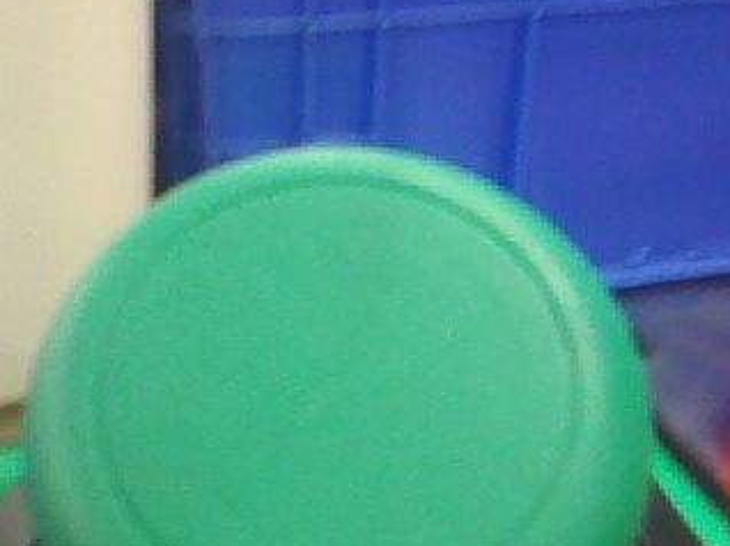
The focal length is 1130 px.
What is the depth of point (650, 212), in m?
0.51
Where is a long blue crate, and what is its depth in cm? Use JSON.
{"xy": [721, 97], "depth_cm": 49.4}
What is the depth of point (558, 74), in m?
0.47
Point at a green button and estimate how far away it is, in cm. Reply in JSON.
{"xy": [338, 430], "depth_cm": 7.0}
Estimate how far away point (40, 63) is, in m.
0.37
